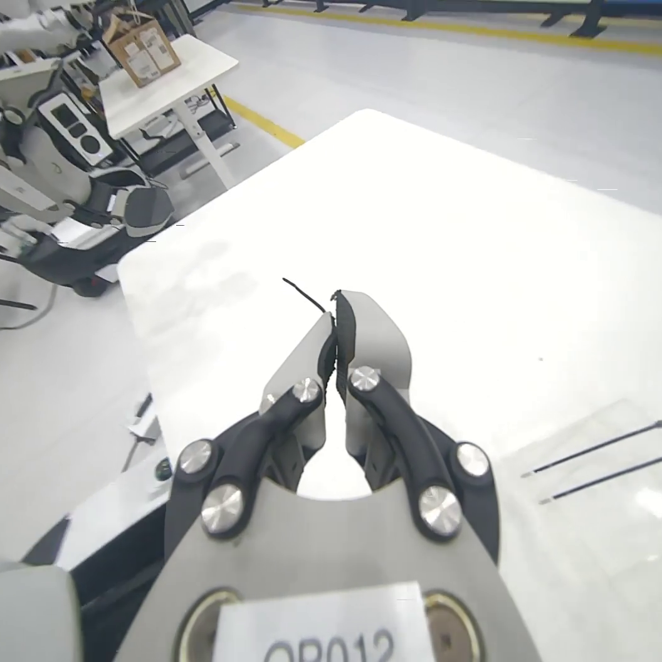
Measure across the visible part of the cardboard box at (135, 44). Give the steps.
True span ≈ 23.1 cm
Edges: (115, 58), (161, 27)
Apparent span = √((161 - 115)² + (58 - 27)²) = 55 px
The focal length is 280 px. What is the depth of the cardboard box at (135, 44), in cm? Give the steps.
Distance from the camera = focal length × true span / apparent span = 280 × 23.1 / 55 = 117.6 cm
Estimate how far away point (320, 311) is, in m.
0.35
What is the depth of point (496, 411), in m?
0.26
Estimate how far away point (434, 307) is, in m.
0.32
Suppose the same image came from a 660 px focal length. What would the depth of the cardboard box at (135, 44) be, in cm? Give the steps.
Distance from the camera = focal length × true span / apparent span = 660 × 23.1 / 55 = 277.2 cm
